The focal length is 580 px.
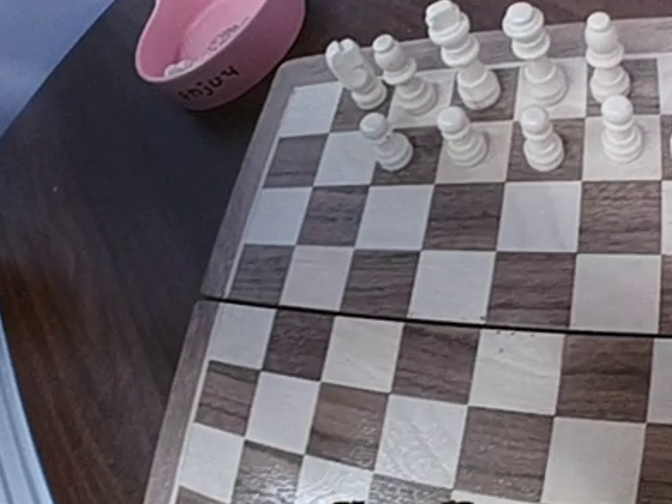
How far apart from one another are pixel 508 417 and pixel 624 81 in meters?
0.135

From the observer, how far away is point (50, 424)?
34.2cm

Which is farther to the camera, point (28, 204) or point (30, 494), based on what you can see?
point (28, 204)

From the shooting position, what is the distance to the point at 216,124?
372 mm

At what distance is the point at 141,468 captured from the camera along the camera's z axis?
289 mm

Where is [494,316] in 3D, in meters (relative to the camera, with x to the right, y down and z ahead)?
(0.056, 0.023, 0.201)

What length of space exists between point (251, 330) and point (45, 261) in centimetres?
25.2

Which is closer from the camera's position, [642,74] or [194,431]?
[642,74]

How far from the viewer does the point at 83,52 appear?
556mm

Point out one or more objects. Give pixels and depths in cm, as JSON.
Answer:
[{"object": "board", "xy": [522, 379], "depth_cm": 18.7}]

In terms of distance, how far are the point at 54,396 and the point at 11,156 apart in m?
0.312

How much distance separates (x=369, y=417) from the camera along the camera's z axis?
210 mm

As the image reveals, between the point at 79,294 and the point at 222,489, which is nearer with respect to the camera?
the point at 222,489

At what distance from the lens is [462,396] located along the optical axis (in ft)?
0.643

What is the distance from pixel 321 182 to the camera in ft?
0.882

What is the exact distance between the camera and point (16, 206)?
48.8 cm

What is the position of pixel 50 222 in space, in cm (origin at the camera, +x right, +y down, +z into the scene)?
(-23.5, -2.2, 44.0)

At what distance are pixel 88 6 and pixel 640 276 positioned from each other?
664 mm
